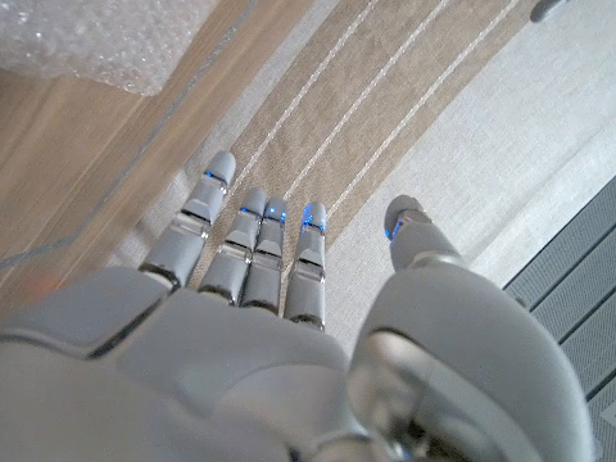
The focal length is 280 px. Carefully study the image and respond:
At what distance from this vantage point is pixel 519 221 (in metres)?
0.777

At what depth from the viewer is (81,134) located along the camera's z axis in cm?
25.4

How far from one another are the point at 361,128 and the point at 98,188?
1.763 ft

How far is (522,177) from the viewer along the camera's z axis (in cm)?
75.7

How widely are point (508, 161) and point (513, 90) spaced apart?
152 millimetres

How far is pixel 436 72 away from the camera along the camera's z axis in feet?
2.242

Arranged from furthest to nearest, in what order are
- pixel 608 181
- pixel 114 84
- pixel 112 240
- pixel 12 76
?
pixel 608 181, pixel 112 240, pixel 114 84, pixel 12 76

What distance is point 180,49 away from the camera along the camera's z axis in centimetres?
29.4

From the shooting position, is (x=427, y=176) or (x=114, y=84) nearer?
(x=114, y=84)

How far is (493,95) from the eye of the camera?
27.95 inches

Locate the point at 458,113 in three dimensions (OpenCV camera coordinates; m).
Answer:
(0.357, -0.258, 0.706)

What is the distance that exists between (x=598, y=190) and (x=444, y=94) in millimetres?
501

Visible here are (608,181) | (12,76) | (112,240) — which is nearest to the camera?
(12,76)

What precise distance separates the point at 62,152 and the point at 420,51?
70.5 cm

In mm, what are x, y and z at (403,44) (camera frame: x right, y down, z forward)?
(212, -386, 664)

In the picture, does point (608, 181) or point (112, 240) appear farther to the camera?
point (608, 181)

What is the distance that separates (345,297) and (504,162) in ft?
1.662

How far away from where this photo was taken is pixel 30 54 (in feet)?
0.539

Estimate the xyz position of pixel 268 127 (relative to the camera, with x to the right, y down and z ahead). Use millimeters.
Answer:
(-91, -216, 652)

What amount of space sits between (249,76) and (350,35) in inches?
9.63

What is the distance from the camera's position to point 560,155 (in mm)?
760

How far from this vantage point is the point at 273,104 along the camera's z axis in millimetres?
645

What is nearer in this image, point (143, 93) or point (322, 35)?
point (143, 93)
